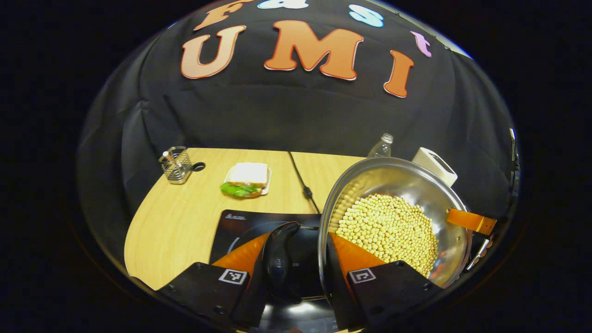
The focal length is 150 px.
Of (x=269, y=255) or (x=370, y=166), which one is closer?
(x=269, y=255)

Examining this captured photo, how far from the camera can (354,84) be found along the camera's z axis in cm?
44.1

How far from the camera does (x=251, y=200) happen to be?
281 mm

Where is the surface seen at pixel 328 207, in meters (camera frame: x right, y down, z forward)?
(0.026, 0.037, 0.118)

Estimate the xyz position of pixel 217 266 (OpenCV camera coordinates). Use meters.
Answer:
(-0.045, 0.063, 0.058)

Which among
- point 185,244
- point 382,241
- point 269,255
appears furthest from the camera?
point 185,244

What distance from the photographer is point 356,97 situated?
0.479m

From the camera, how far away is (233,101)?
0.455 m

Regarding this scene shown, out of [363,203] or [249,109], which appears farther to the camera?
[249,109]

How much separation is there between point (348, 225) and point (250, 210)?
183 mm

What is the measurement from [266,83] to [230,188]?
1.333ft

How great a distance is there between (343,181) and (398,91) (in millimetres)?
634

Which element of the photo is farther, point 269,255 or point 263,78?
point 263,78

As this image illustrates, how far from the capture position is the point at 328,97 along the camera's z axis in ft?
1.564

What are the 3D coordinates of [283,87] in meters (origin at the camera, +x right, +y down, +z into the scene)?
(-0.045, -0.319, 0.440)

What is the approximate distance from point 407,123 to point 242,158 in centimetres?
74.9

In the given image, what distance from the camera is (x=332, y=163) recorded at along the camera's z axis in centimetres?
43.8

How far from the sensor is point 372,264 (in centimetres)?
6.4

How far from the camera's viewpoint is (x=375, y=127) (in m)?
0.568

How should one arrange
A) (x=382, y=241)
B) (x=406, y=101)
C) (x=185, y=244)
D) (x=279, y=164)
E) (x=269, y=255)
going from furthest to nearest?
(x=406, y=101) → (x=279, y=164) → (x=185, y=244) → (x=382, y=241) → (x=269, y=255)

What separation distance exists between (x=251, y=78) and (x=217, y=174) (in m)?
0.378

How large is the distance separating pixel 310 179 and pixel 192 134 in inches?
22.32

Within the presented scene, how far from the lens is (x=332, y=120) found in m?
0.544
